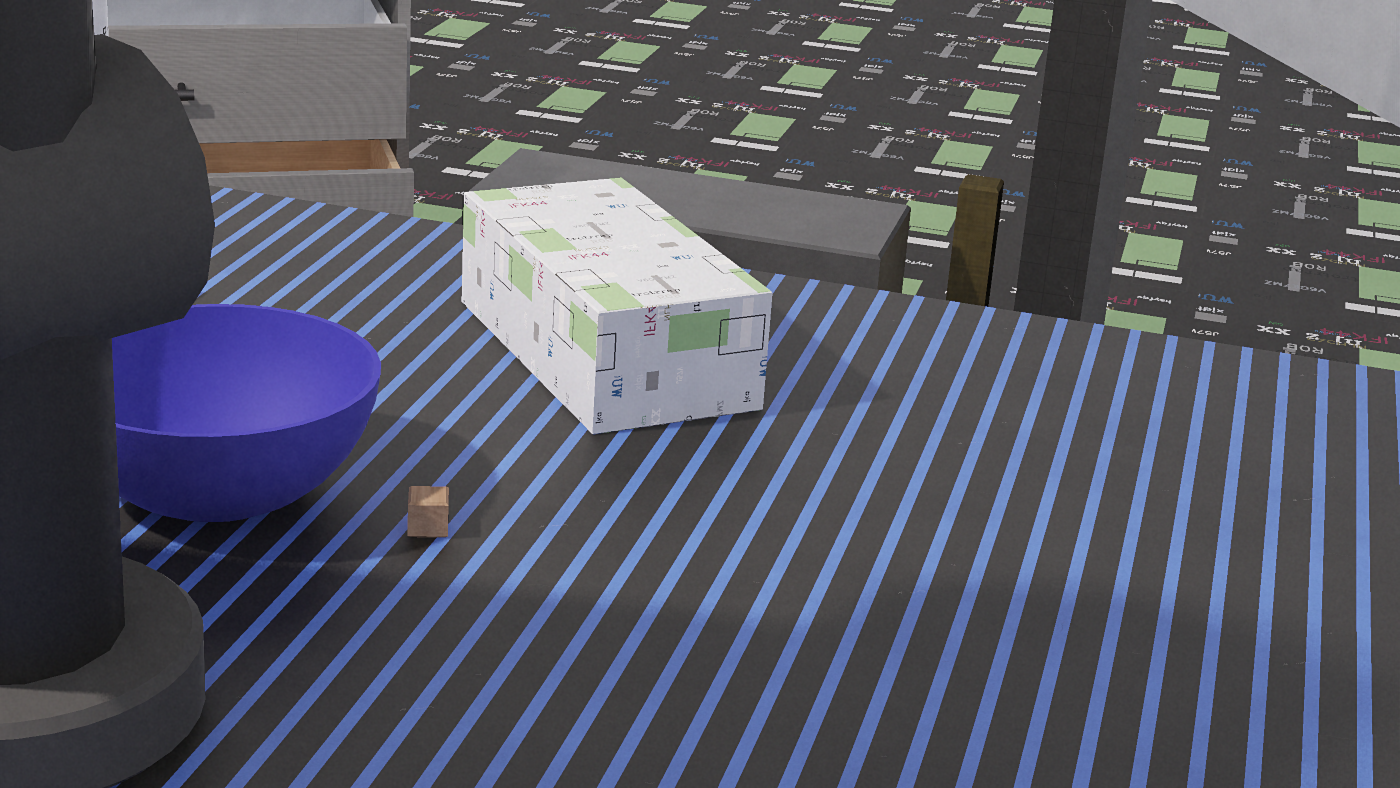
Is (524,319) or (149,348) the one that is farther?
(524,319)

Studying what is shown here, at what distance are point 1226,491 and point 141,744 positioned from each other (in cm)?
53.0

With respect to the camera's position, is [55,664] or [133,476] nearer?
[55,664]

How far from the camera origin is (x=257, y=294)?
1202 millimetres

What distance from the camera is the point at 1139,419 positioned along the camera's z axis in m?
1.125

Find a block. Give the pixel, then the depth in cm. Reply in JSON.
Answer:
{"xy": [428, 511], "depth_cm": 95.4}

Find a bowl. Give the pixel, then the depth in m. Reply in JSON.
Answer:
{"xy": [237, 392], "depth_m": 1.030}

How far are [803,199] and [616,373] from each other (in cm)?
160.1

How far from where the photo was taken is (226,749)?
80.2 centimetres

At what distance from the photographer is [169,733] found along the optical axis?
788 mm

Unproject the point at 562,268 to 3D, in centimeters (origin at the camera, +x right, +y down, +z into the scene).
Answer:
(-6.7, -6.2, 108.9)

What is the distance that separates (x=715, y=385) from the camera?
1.086 m

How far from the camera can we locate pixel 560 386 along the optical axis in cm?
109.5

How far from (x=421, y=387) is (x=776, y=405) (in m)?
0.177

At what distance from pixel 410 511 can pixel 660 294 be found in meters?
0.183

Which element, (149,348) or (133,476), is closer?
(133,476)

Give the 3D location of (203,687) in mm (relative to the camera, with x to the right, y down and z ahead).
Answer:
(-183, 108, 819)

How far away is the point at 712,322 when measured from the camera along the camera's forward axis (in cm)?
107.1

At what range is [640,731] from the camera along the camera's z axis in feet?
2.726
